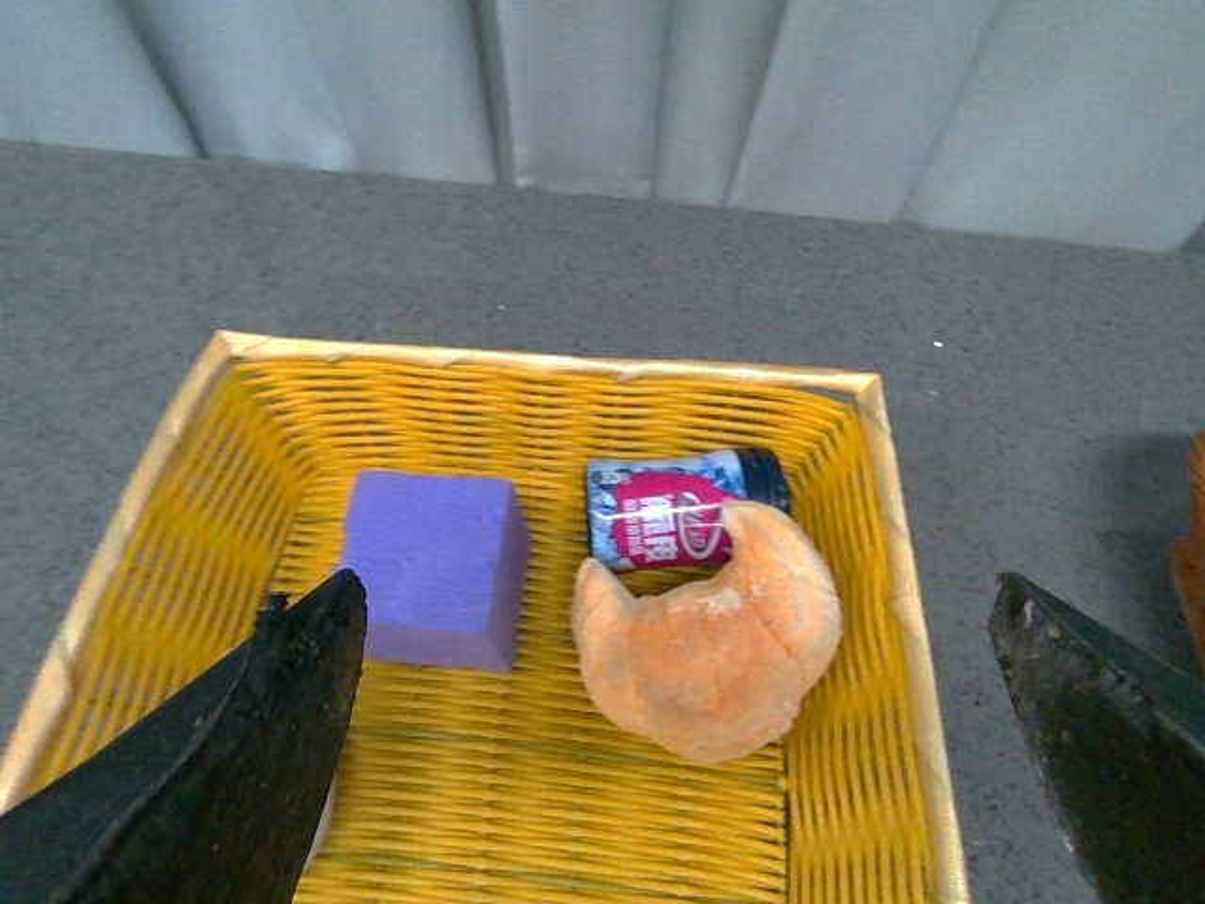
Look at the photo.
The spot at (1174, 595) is 0 inches above the work surface.
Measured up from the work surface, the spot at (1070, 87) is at 4 inches.
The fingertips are 8 inches off the work surface.
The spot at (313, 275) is 0 inches above the work surface.
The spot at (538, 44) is 4 inches above the work surface.
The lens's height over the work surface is 12 inches.
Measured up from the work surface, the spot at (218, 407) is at 2 inches.
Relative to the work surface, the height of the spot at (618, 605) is 2 inches.
